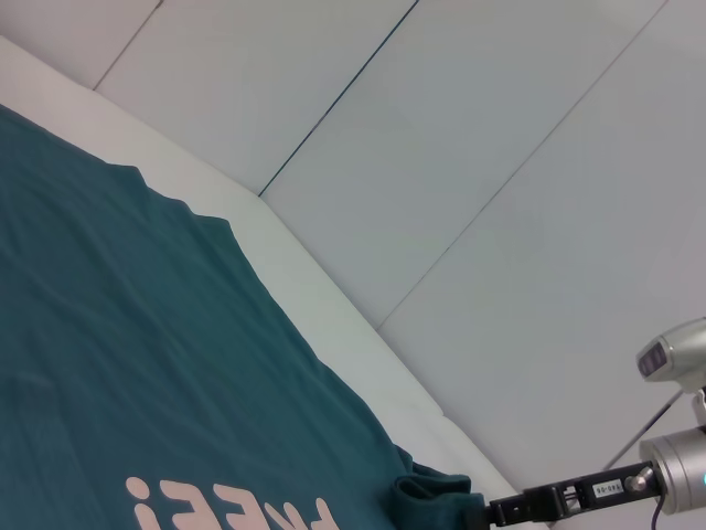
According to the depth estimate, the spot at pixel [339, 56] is 1.173 meters from the camera.
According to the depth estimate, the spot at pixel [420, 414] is 0.846 meters from the camera.
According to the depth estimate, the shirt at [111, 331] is 0.434 meters from the camera.
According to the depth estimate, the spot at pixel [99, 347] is 0.409 meters from the camera.
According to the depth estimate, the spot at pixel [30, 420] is 0.304 meters from the camera.
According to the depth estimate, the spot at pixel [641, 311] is 0.855 meters from the camera.
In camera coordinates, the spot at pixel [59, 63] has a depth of 0.924 meters.
